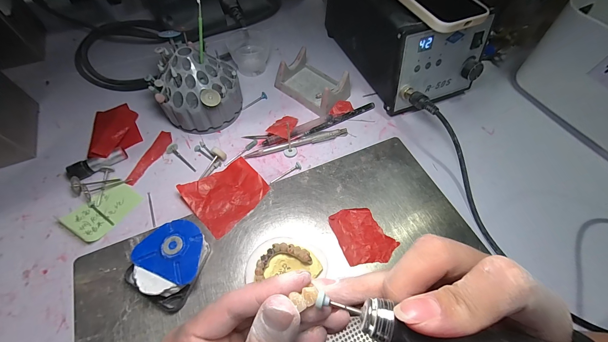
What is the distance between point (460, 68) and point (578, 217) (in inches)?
9.08

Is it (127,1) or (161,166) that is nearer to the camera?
(161,166)

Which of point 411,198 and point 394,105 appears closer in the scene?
point 411,198

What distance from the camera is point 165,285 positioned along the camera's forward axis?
0.228 meters

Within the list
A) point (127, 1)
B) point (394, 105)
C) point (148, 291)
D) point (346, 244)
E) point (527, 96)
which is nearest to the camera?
point (148, 291)

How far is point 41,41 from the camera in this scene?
1.358 ft

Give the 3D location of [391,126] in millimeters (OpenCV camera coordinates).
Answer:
(124, -63, 364)

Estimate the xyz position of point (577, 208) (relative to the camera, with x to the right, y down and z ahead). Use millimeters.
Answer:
(330, 45, 310)

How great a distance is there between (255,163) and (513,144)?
1.153 ft

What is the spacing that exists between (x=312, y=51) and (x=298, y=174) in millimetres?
245

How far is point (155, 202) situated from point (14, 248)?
0.137 meters

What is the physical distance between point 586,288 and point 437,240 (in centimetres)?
28.0

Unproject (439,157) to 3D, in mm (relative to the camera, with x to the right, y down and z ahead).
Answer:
(179, -18, 340)

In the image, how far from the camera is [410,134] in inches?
14.12

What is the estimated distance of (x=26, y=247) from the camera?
0.264 m

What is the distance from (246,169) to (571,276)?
36.9cm

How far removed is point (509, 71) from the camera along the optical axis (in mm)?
426

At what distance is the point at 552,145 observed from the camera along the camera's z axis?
353mm

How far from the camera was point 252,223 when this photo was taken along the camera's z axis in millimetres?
286

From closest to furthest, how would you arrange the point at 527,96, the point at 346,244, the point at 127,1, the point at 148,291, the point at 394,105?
the point at 148,291
the point at 346,244
the point at 394,105
the point at 527,96
the point at 127,1

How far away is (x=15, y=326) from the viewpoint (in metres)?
0.231

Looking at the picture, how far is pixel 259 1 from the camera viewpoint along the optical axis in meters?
0.465

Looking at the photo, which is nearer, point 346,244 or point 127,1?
point 346,244
